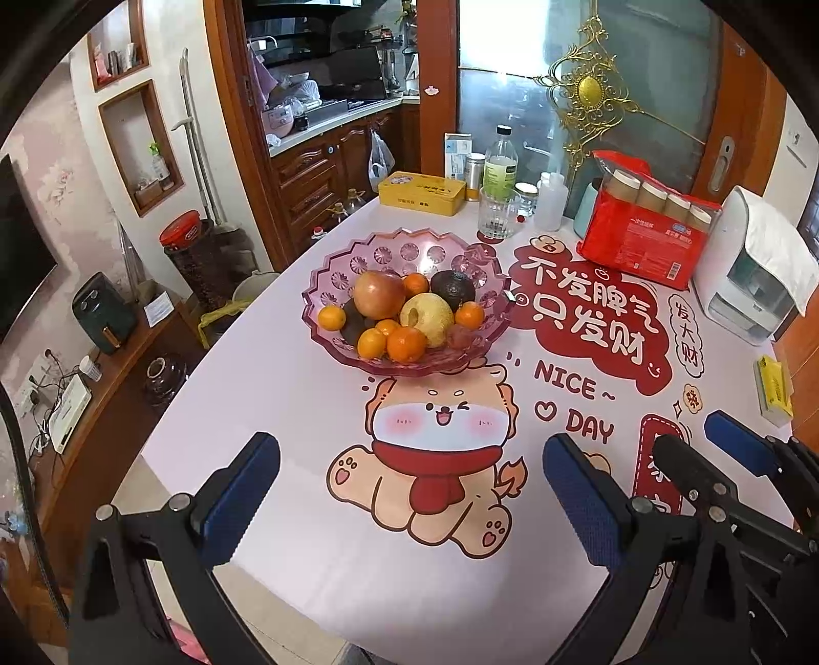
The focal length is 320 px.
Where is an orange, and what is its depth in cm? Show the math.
Pixel: (405, 342)
Edges: (386, 344), (426, 344)
Span in the image = 426 - 386 = 40 px
Real span ~ 4.6 cm
Depth = focal length * real span / span in the image = 320 * 4.6 / 40 = 36.8 cm
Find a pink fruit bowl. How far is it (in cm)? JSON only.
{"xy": [402, 252], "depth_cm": 48.8}
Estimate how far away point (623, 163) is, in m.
0.392
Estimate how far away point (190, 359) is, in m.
1.199
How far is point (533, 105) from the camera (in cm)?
51.5
